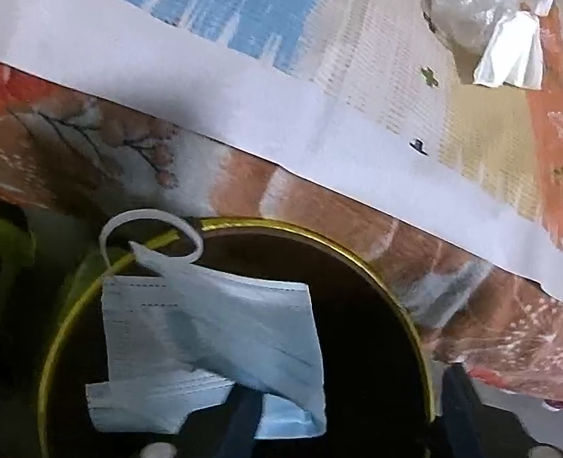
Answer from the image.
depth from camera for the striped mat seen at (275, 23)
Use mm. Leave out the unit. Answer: 202
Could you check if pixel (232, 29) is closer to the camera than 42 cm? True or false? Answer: True.
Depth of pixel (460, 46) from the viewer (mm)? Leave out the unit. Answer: 275
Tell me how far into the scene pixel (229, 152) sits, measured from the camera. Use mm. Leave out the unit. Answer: 194
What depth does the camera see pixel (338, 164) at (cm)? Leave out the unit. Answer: 21.0
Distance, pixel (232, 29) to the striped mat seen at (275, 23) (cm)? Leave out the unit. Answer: 2.5
